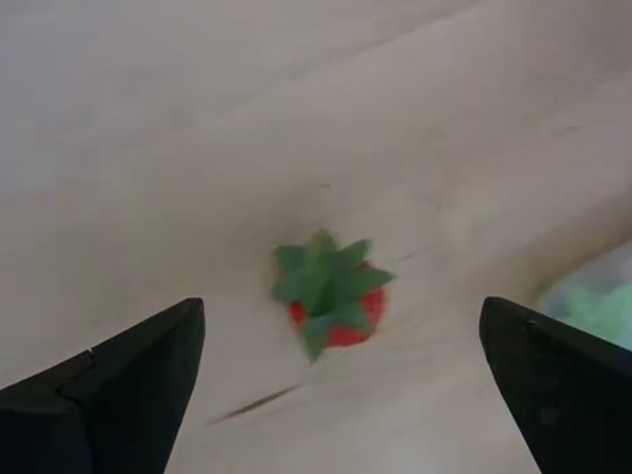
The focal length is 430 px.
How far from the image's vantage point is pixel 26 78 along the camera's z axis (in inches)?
4.66

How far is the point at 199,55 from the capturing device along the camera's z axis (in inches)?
5.23

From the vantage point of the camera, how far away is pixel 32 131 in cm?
12.1

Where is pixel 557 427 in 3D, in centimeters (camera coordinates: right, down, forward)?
(3.9, 3.1, 7.1)

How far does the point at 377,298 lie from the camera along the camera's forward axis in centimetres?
15.2

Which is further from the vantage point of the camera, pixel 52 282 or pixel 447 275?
pixel 447 275

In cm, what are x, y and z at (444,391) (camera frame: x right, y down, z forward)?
(5.5, 6.6, 18.4)

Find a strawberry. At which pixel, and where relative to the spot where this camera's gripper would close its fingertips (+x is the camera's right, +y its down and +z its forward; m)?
[331, 296], offset (0.001, 0.000, 0.034)

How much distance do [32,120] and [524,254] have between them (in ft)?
0.622

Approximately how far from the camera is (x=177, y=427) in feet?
0.290

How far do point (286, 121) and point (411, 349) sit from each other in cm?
10.3

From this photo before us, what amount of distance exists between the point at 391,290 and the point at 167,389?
0.104m

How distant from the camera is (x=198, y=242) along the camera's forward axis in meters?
0.141

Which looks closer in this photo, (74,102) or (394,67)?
(74,102)

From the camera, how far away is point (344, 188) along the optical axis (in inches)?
6.12

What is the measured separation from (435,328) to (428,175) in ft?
0.205

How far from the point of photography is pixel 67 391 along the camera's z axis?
59 millimetres

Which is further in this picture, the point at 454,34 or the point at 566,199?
the point at 566,199
